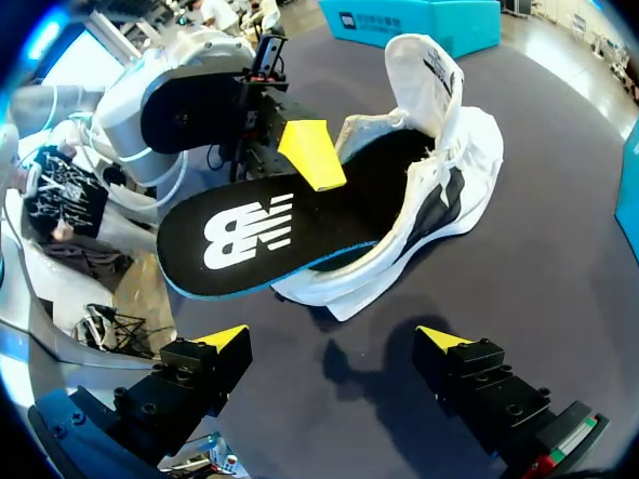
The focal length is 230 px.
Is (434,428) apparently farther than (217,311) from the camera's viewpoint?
No

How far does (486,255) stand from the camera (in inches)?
7.15

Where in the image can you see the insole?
(254,236)

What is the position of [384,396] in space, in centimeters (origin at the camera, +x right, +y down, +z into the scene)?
(6.0, 14.9, 17.3)

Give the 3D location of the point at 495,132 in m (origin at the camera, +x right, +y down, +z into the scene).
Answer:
(0.184, -0.117, 0.168)

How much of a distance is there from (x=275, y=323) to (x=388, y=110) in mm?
327

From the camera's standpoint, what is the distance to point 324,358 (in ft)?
0.679

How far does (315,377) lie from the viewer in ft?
0.666

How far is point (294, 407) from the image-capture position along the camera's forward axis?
0.197 meters

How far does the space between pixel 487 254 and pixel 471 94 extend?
270 millimetres

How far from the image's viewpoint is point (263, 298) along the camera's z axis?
25.5 cm

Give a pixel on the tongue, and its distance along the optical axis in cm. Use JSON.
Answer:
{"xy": [421, 72], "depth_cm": 10.7}

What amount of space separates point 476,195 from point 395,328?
0.147 m

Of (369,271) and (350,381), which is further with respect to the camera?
(350,381)

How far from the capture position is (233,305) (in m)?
0.268

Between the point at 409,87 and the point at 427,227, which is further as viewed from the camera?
the point at 427,227

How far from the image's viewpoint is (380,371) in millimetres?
184

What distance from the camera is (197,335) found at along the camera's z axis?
0.275m

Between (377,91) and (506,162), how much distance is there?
23.2cm
